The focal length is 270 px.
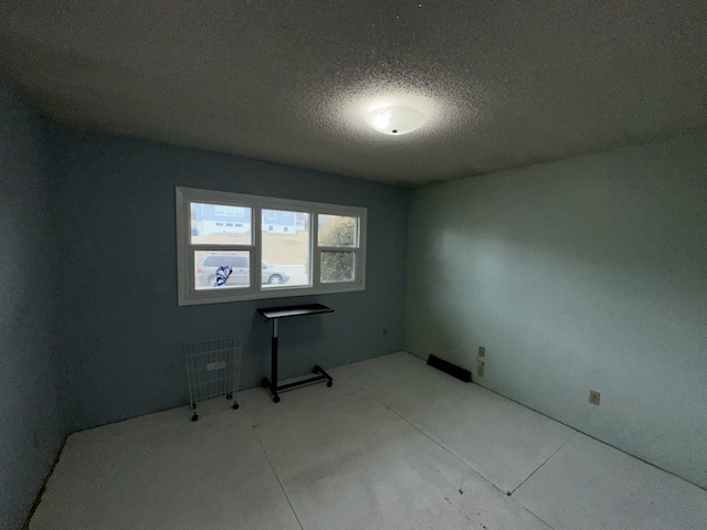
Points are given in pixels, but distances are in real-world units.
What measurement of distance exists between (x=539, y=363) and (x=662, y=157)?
6.30 ft

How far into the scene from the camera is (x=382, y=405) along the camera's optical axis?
2719mm

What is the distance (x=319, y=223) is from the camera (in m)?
3.35

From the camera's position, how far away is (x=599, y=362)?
2309 mm

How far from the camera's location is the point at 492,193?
3035 mm

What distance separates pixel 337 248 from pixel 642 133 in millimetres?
2790

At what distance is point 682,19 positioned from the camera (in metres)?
0.95

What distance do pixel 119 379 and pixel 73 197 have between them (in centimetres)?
153

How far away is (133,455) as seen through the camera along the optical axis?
2.00m

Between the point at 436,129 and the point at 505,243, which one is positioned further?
the point at 505,243

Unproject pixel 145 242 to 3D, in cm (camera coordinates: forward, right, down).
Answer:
(238, -181, -20)

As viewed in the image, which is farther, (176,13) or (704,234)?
(704,234)

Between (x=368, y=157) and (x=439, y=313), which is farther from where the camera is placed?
(x=439, y=313)

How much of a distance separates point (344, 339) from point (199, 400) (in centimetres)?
168

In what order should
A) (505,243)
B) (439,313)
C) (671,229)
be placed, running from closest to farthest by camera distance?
(671,229) < (505,243) < (439,313)

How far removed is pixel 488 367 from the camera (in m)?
3.09

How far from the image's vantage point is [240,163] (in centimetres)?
273

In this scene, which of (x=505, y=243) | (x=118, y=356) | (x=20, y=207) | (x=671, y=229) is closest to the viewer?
(x=20, y=207)

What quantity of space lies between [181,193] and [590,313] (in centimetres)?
375

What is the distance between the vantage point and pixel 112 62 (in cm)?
129

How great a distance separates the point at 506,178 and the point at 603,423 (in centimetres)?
236

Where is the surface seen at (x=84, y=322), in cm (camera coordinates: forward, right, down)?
(221, -217, 47)

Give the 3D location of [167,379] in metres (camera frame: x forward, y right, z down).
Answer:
(2.55, -1.72, 1.06)
